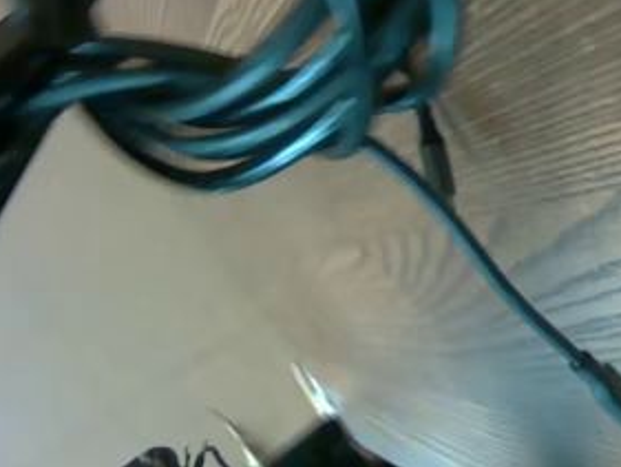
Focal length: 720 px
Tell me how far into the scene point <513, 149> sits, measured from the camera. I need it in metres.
approx. 0.245m
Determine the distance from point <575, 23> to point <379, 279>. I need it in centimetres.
approx. 28.6cm
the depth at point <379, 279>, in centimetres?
approx. 45.6cm
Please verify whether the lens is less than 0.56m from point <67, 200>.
no
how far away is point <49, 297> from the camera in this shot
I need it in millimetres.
approx. 867mm
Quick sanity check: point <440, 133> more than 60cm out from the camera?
no
